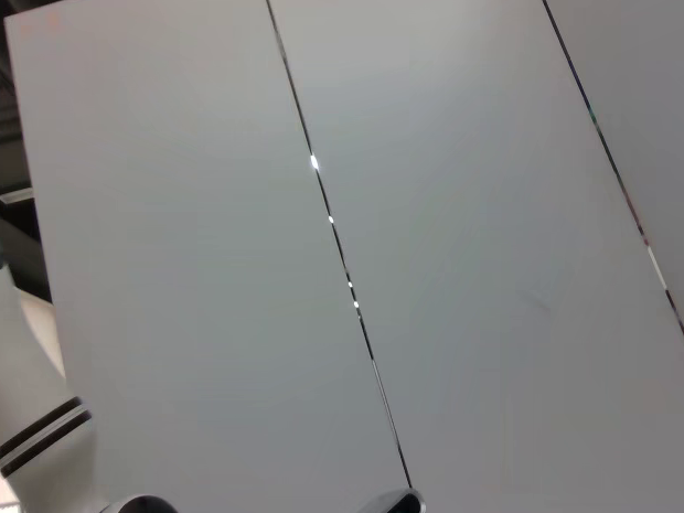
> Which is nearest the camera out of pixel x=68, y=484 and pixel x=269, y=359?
pixel x=68, y=484
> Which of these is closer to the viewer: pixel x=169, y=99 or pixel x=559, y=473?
pixel x=559, y=473
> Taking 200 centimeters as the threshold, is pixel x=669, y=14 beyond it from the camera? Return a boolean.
false
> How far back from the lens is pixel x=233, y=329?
86.6 centimeters
